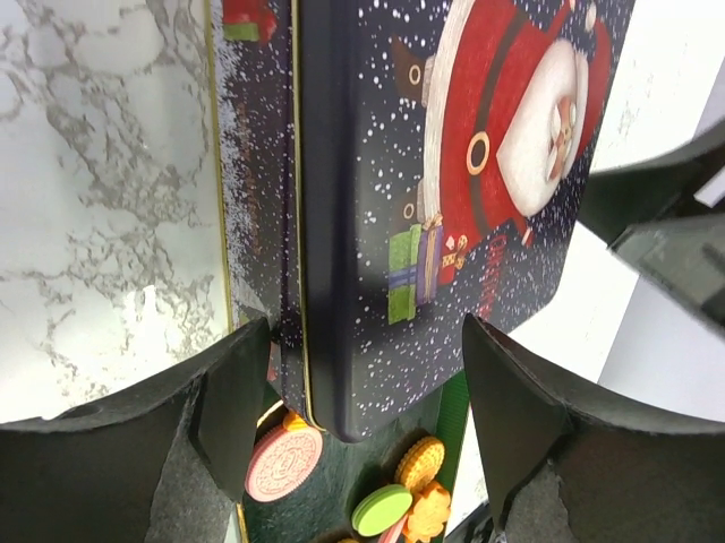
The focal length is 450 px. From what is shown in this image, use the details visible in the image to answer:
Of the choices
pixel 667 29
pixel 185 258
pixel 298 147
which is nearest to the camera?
pixel 298 147

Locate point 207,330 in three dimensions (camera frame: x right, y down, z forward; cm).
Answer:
(-6.4, 2.3, 17.6)

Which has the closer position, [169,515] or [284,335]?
[169,515]

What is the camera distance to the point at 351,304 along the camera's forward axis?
0.120m

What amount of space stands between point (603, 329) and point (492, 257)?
548mm

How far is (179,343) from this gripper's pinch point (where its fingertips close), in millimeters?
74

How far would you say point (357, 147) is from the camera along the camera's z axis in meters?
0.104

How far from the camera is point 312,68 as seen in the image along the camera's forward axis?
0.101m

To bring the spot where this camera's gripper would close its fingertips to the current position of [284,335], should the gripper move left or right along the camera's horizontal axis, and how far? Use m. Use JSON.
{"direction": "left", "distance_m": 0.024}

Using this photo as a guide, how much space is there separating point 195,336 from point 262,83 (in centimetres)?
10.2

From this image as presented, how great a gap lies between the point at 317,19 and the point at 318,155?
0.029m

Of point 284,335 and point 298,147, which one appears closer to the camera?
point 298,147

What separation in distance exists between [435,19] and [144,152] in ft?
0.307

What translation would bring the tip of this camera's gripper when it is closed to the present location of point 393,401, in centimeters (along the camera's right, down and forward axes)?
(1.0, 2.5, 0.1)

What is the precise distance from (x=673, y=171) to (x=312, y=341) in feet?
0.754

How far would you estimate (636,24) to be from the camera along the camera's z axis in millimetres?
341

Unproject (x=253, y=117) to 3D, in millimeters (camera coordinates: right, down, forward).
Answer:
(-32, -43, 122)

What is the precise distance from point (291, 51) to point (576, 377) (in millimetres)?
97

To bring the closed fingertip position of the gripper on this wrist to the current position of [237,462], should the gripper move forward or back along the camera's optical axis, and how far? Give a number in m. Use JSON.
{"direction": "back", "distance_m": 0.037}

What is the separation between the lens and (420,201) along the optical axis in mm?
126

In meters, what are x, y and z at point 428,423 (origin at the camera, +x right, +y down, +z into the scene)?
(0.045, 0.115, 0.337)

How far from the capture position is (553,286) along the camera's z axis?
0.237 metres

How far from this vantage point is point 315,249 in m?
0.117

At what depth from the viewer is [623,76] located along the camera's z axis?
1.179 feet

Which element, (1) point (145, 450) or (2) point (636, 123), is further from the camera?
(2) point (636, 123)

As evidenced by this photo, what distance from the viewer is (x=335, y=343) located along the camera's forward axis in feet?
0.407

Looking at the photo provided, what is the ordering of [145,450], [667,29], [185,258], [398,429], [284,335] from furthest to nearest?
[667,29] > [398,429] > [185,258] > [284,335] > [145,450]
